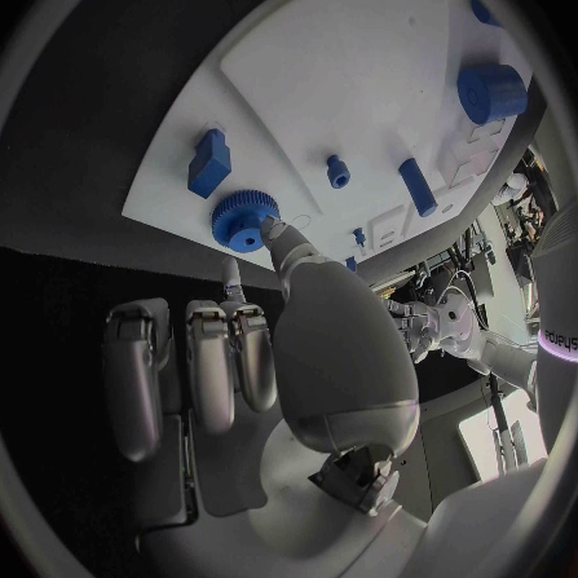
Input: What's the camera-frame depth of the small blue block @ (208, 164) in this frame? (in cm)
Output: 6.6
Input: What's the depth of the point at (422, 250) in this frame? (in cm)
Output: 47.0
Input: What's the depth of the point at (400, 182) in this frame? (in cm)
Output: 13.2
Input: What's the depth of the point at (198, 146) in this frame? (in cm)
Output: 7.7
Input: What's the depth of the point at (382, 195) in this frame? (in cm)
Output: 14.8
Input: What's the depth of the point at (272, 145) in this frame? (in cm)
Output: 9.3
